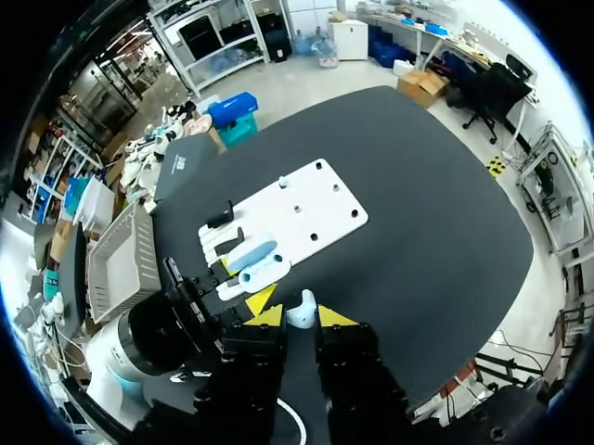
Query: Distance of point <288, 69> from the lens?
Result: 191.8 centimetres.
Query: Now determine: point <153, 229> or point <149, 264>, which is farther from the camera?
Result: Point <153, 229>.
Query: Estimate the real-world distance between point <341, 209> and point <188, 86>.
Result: 335.4 centimetres.
